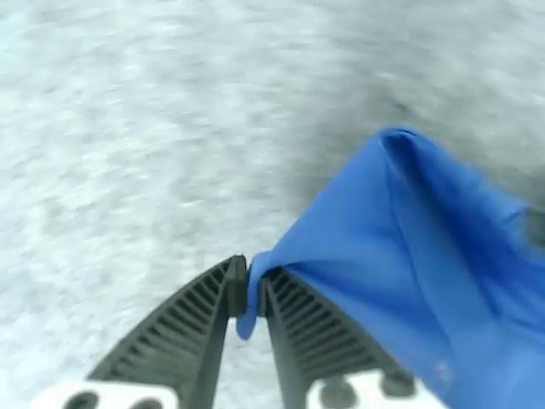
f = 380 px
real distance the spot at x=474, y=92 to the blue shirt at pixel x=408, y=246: 8.5 cm
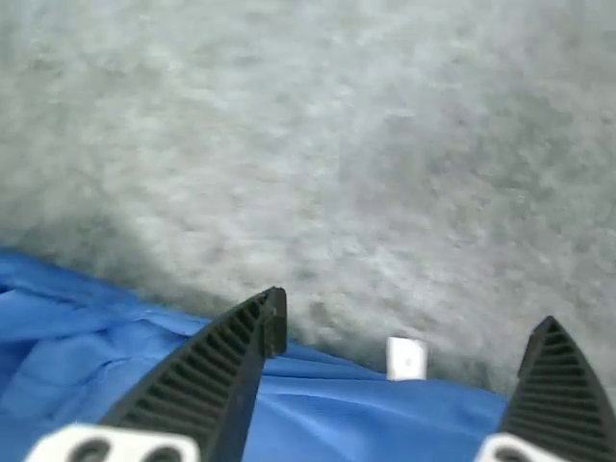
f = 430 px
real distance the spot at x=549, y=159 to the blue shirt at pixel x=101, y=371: 19.3 cm
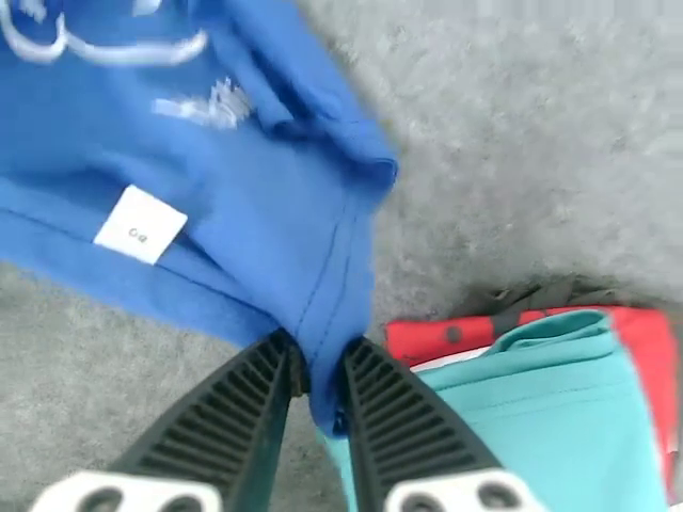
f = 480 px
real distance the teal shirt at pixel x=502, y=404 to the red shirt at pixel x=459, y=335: 4.7 cm
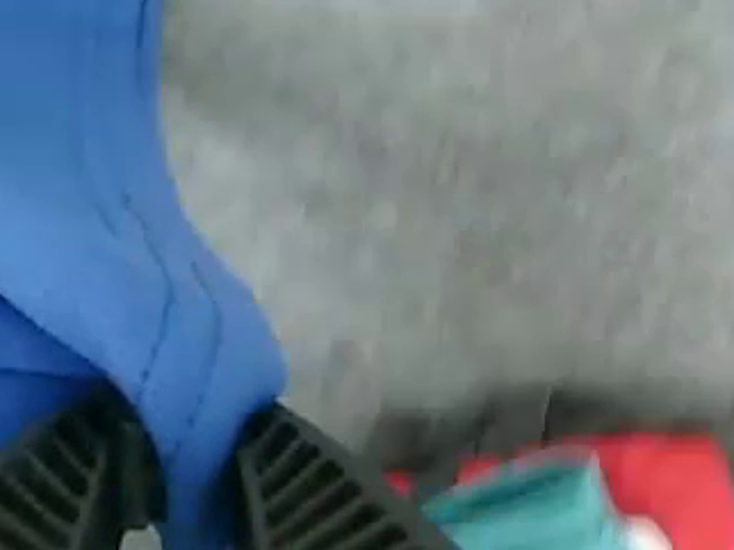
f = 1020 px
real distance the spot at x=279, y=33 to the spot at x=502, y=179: 8.5 cm
